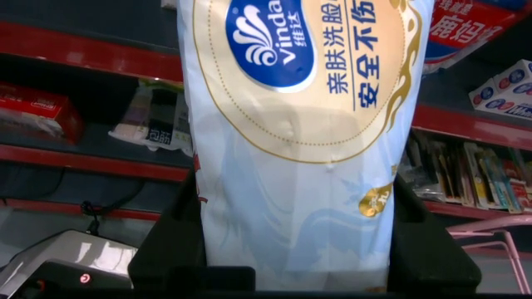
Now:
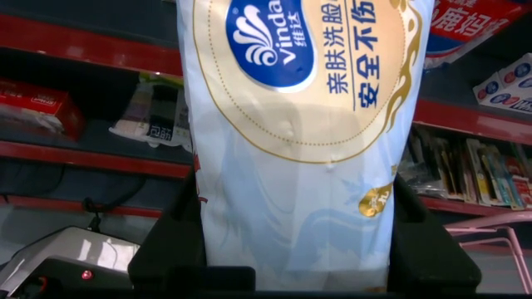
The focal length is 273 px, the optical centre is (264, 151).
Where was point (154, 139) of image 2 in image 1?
[153, 142]
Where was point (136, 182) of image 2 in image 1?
[135, 185]
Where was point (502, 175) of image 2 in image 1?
[499, 179]
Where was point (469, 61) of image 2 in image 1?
[465, 67]
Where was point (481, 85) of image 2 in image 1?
[477, 90]
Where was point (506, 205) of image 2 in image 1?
[504, 208]
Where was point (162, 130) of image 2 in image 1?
[161, 134]
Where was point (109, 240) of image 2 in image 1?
[107, 243]
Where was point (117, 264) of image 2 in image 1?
[116, 267]
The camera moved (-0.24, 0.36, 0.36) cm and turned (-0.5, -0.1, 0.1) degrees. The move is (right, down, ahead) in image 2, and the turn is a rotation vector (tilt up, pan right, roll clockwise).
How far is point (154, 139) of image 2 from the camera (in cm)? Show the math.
Same point in image 1: (153, 142)
Lens distortion: small
With the camera's turn undone = (153, 142) rotated by (0.5, 0.1, -0.1) degrees = (154, 140)
Disparity in y = 140 - 139 = 1 px, too small to triangulate
Depth ≈ 69.4 cm
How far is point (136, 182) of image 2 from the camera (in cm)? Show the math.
Same point in image 1: (135, 185)
Lens distortion: small
With the camera's turn undone = (135, 185) rotated by (0.5, 0.1, -0.1) degrees = (136, 183)
Disparity in y = 183 - 182 = 1 px, too small to triangulate
Depth ≈ 104.3 cm
